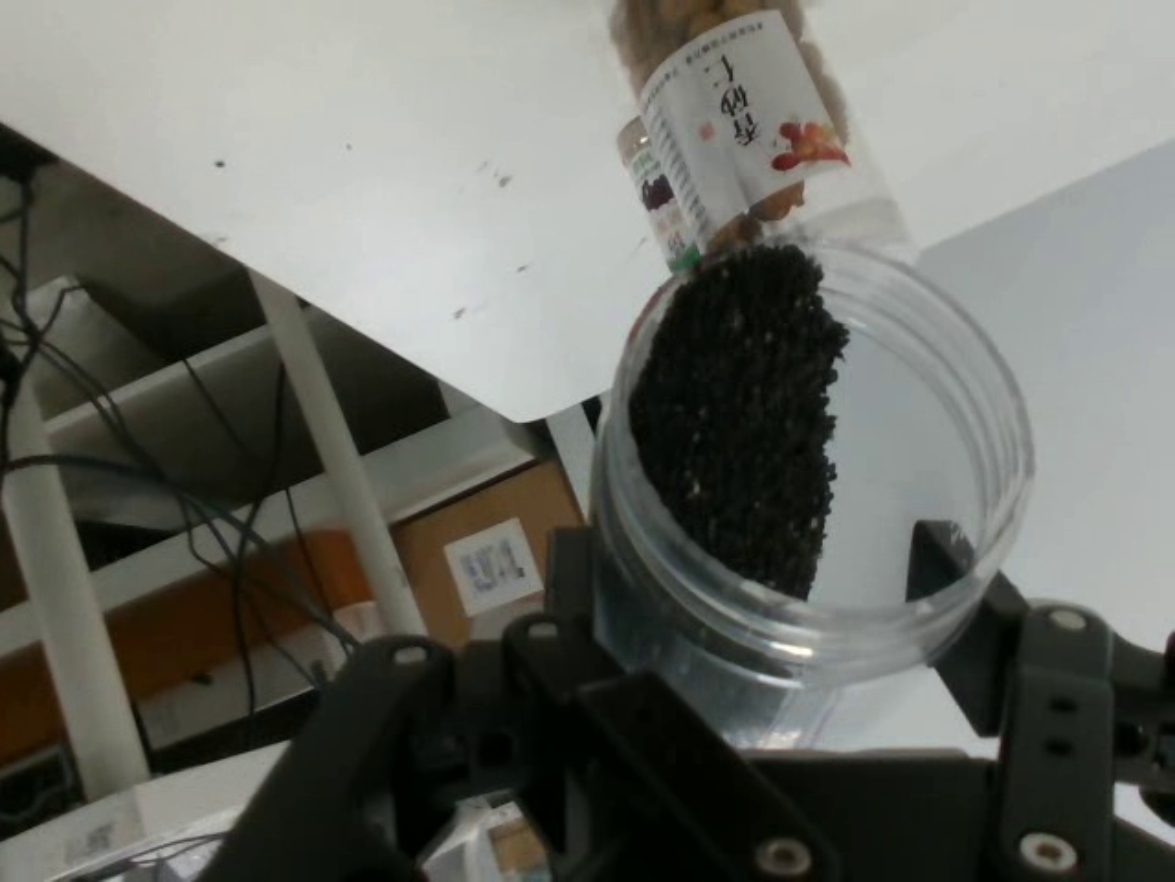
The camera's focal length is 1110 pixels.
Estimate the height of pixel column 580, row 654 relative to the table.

20.4 centimetres

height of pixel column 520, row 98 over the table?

0.0 centimetres

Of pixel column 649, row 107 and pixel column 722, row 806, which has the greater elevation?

Pixel column 722, row 806

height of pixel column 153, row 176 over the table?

0.0 centimetres

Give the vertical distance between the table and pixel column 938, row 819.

23.2 centimetres

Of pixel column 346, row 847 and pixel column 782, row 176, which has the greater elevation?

Pixel column 346, row 847

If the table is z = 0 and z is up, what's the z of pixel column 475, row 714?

20.6 centimetres

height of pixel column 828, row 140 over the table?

7.9 centimetres

